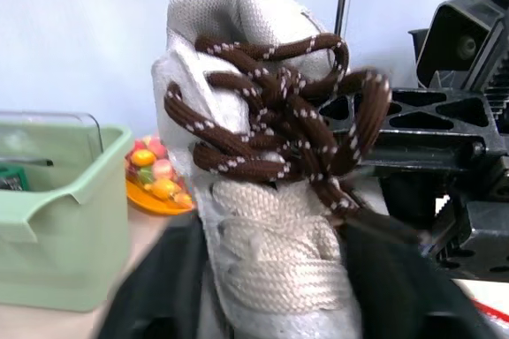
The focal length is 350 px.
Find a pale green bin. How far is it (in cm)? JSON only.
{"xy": [49, 247], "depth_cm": 26.1}
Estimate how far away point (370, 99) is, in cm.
7.2
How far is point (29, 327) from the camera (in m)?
0.306
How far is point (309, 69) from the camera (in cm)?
9.6
